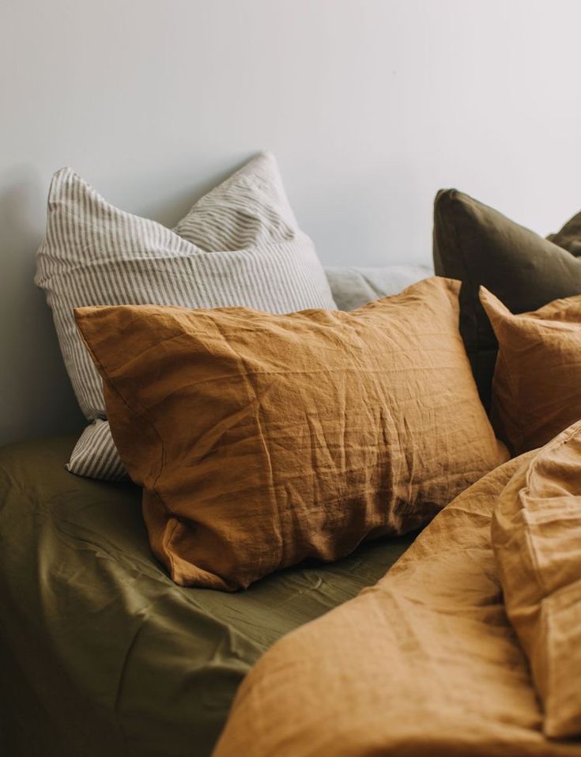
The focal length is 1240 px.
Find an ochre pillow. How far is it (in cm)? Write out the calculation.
Pixel: (290, 426)
Edge pixels: (113, 436), (486, 417)
Size in the image = sqrt((486 - 113)^2 + (436 - 417)^2) = 373 px
Physical size: about 62.0 cm
Distance = focal length * physical size / size in the image = 1240 * 62.0 / 373 = 206.1 cm
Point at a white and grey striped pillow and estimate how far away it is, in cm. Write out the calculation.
Pixel: (170, 271)
Edge pixels: (56, 328), (291, 210)
Size in the image = sqrt((291 - 56)^2 + (328 - 210)^2) = 263 px
Physical size: about 50.8 cm
Distance = focal length * physical size / size in the image = 1240 * 50.8 / 263 = 239.5 cm
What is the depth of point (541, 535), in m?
1.72
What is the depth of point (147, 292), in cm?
232.1
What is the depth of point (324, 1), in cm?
287.6
